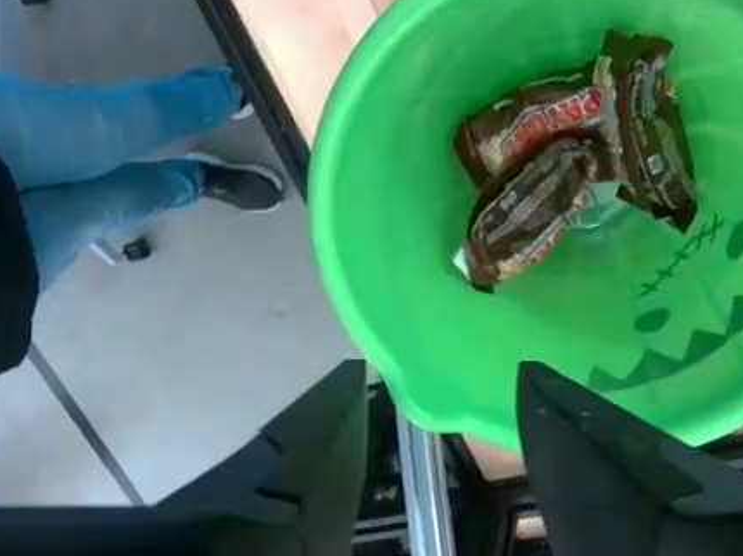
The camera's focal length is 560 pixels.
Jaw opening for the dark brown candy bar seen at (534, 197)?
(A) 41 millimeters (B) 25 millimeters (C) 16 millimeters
A
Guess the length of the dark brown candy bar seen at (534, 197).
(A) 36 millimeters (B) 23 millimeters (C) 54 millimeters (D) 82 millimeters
D
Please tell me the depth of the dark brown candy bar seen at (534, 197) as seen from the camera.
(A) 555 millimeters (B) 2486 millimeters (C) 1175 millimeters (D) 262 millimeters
D
